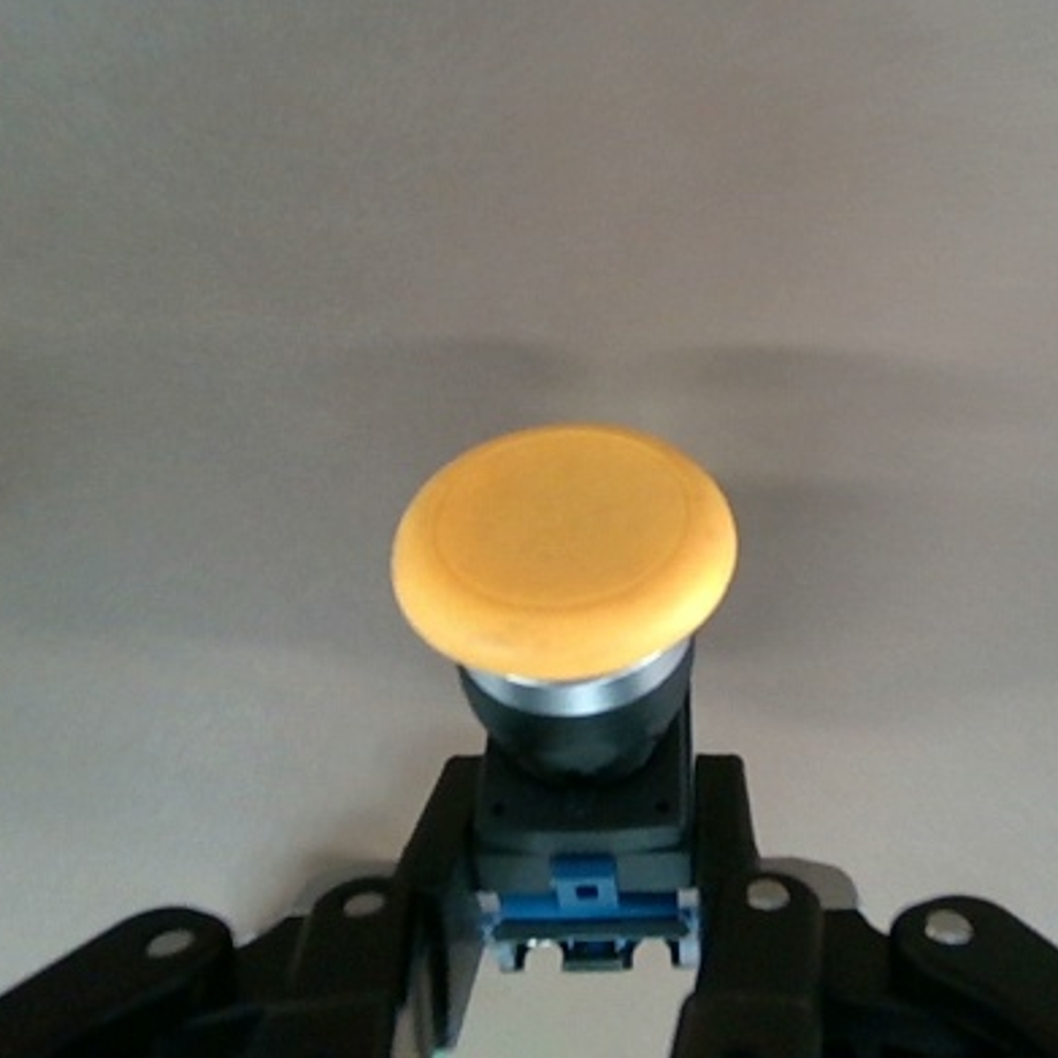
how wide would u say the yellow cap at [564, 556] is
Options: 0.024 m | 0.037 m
0.037 m
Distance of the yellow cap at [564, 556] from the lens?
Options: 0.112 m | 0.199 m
0.112 m
